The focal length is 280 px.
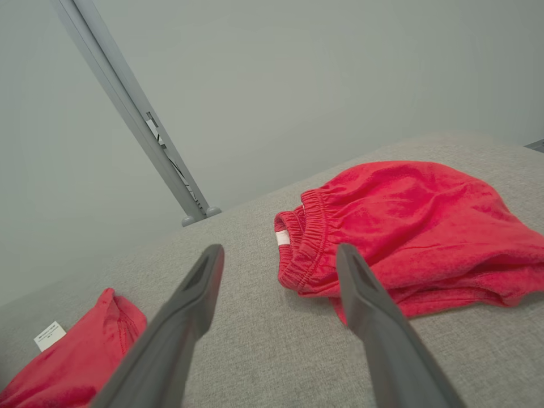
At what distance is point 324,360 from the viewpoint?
162mm

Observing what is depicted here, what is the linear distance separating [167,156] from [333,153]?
39.3 cm

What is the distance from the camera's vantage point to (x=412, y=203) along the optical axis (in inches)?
8.50

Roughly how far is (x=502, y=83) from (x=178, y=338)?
86.0 cm

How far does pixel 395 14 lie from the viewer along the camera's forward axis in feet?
1.858

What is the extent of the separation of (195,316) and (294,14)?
2.038ft

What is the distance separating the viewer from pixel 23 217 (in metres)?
0.669

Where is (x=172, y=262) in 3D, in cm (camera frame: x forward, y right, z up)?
(32.0, -11.5, -6.8)

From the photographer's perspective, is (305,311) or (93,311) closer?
(305,311)

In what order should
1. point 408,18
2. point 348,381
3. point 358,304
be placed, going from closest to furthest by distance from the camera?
point 358,304 < point 348,381 < point 408,18

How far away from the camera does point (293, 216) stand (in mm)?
250

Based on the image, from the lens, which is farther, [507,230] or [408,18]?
[408,18]

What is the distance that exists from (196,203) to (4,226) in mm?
471

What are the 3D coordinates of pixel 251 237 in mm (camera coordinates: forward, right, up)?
(306, -23, -38)

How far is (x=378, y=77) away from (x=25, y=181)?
0.823 meters

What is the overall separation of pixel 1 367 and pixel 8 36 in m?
0.579

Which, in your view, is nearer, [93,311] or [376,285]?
[376,285]

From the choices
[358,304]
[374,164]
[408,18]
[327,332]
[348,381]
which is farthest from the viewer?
[408,18]

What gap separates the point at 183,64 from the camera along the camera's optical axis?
57.5 cm

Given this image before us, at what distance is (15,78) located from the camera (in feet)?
1.799

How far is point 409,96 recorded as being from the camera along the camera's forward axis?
2.111 feet

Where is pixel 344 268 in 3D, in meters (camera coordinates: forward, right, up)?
(0.092, 0.024, -0.022)

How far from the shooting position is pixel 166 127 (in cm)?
62.5
